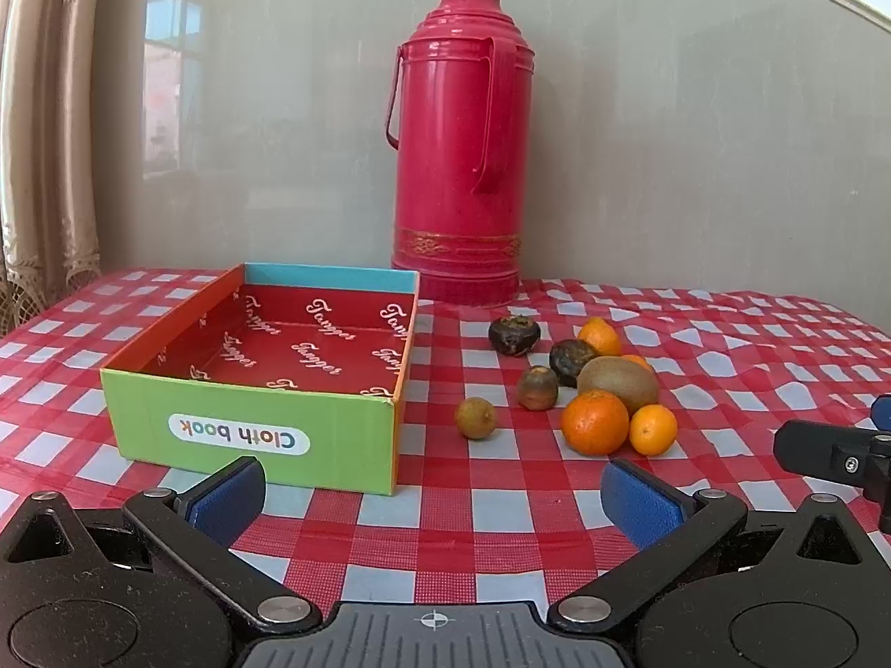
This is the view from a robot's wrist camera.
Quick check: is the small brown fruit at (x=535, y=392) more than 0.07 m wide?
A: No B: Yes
A
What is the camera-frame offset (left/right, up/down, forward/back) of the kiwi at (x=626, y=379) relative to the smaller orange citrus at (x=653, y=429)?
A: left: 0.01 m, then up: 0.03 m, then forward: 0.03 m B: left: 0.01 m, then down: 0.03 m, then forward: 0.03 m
A
